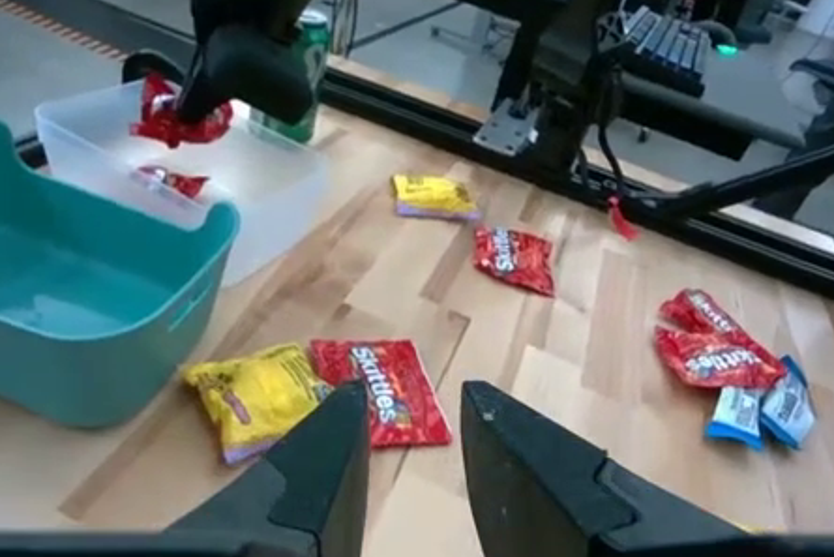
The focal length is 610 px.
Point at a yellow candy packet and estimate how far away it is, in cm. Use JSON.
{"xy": [263, 389], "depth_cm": 33.0}
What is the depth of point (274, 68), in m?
0.337
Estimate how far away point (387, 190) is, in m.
0.583
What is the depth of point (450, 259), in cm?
51.1
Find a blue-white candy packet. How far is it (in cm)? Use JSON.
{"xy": [788, 409], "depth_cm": 42.5}
